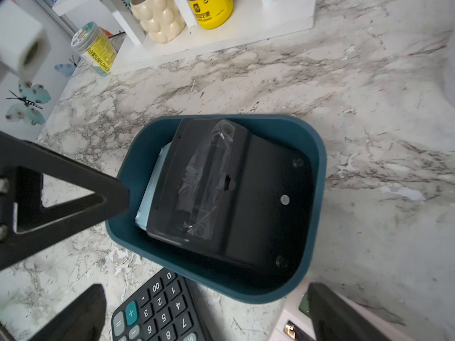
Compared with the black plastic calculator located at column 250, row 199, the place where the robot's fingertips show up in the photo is lower.
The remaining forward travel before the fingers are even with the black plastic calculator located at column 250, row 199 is 98 millimeters.
